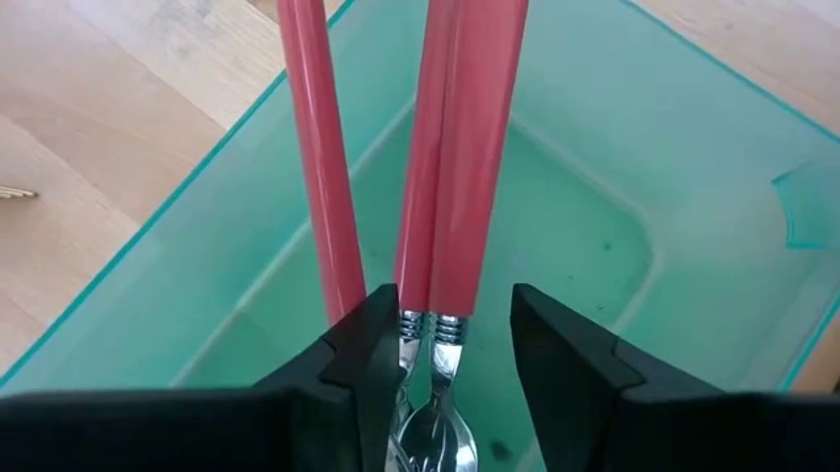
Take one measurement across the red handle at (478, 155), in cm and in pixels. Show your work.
Physical size ≈ 1.4 cm
Edge pixels: (441, 150), (500, 159)
Size in pixels = sqrt((500 - 441)^2 + (159 - 150)^2) = 60 px
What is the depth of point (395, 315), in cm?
8.7
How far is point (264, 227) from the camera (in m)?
0.158
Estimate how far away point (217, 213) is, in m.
0.159
